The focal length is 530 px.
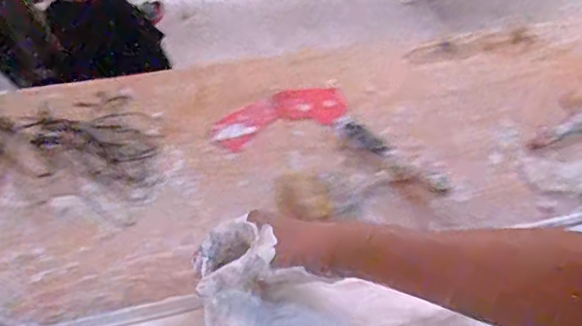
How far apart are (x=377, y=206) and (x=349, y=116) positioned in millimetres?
154

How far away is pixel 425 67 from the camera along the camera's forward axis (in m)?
0.859

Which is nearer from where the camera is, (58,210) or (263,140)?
(58,210)

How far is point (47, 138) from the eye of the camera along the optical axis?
716 mm

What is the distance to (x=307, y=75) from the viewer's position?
820mm

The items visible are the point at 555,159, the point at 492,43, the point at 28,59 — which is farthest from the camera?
the point at 28,59

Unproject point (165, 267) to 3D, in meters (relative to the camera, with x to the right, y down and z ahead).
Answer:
(-0.148, 0.123, 0.626)

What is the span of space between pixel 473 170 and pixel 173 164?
411 mm

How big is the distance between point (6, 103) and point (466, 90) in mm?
679

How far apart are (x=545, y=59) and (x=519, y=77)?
6.7cm

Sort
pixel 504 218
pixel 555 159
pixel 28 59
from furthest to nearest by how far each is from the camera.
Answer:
1. pixel 28 59
2. pixel 555 159
3. pixel 504 218

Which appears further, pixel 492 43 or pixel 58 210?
pixel 492 43

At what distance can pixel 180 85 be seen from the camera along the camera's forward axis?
804mm

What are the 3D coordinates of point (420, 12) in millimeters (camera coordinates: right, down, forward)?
(533, -621, 2201)

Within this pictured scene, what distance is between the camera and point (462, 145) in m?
0.767

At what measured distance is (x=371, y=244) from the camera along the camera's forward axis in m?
0.479

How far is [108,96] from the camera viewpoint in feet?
2.470

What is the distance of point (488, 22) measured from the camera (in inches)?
89.34

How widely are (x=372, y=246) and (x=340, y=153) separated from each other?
0.270m

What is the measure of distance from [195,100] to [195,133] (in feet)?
0.214

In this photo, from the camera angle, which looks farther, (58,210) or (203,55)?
(203,55)

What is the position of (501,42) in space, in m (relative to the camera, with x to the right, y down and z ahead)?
(0.364, -0.209, 0.923)

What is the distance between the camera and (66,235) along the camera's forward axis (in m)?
0.644
